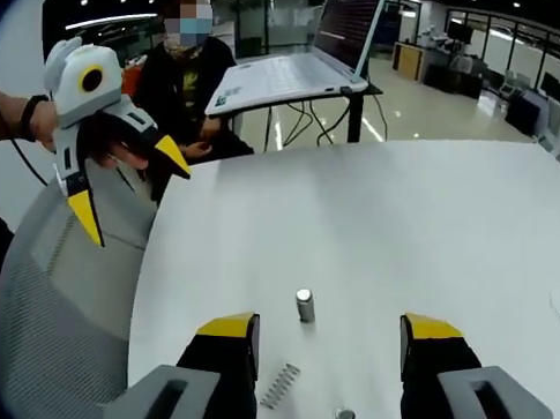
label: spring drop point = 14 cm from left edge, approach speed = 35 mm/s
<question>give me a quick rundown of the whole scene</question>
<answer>A white table holds a coil spring and a couple of small metal cylinders, with yellow-tipped gripper jaws reaching in from the bottom edge. On the left, a hand holds another gripper with yellow tips. Behind the table are a seated person, a laptop on a black stand and an open office area.</answer>
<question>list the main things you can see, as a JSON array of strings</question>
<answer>["white table", "coil spring", "small metal cylinders", "gripper with yellow-tipped jaws", "second hand-held gripper", "laptop", "black side table", "cables", "mesh chair", "seated person"]</answer>
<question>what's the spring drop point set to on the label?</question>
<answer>14 cm from left edge</answer>
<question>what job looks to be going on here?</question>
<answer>Handling small metal parts with grippers</answer>
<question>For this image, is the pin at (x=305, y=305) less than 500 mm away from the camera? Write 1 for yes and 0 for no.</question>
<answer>1</answer>
